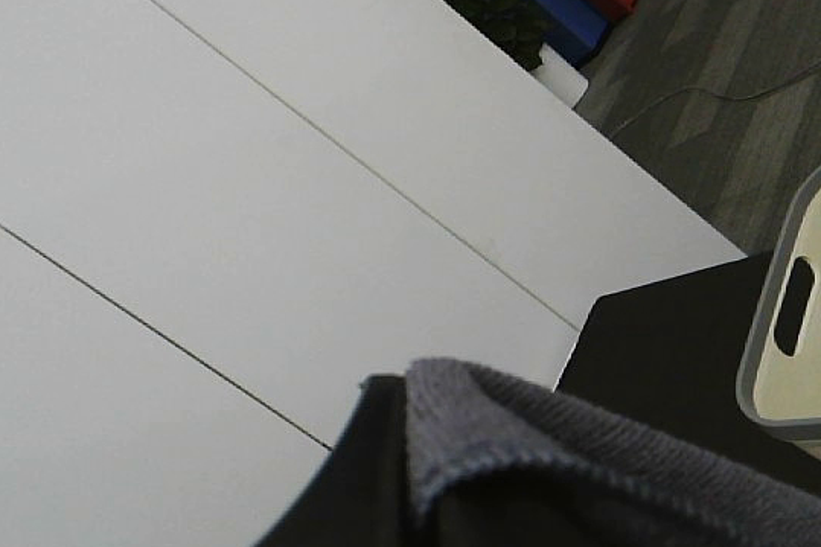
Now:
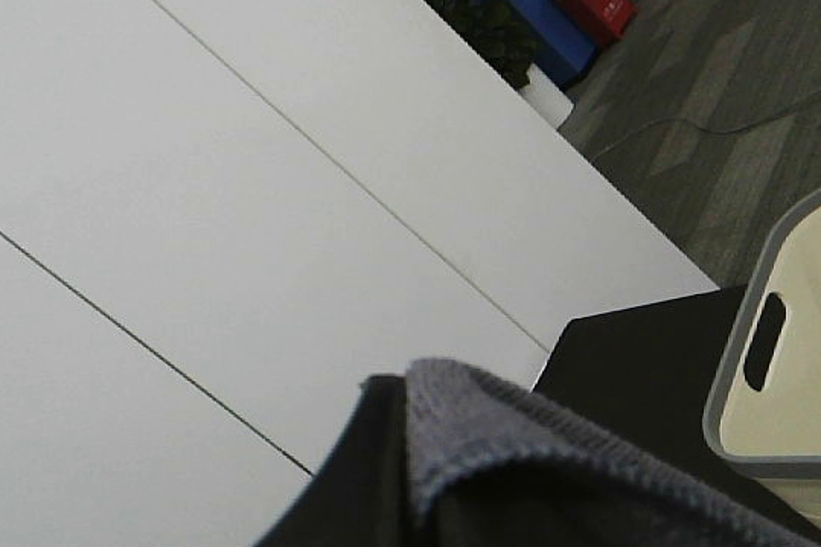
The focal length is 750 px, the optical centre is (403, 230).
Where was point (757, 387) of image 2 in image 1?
[789, 352]
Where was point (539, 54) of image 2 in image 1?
[551, 33]
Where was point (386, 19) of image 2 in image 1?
[395, 10]
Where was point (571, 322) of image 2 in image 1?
[599, 299]
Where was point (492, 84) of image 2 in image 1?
[506, 69]
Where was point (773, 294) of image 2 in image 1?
[799, 259]
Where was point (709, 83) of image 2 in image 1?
[725, 50]
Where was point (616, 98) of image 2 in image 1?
[631, 72]
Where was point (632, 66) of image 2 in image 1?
[646, 39]
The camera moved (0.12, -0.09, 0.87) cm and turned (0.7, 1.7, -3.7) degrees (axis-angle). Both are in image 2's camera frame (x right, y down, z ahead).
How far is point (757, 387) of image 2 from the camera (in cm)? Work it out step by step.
In image 1: (789, 352)
Lens distortion: small
Without the rotation = (789, 352) rotated by (-0.7, -1.7, 3.7) degrees = (753, 383)
Shift in x = 753 − 757 = -4 px, too small to triangulate
Depth by eye ≈ 57.7 cm
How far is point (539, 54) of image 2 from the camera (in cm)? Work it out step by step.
In image 1: (551, 33)
Lens distortion: small
Without the rotation = (551, 33) rotated by (-0.7, -1.7, 3.7) degrees = (540, 53)
Shift in x = 540 − 539 = 1 px, too small to triangulate
Depth by eye ≈ 504.9 cm
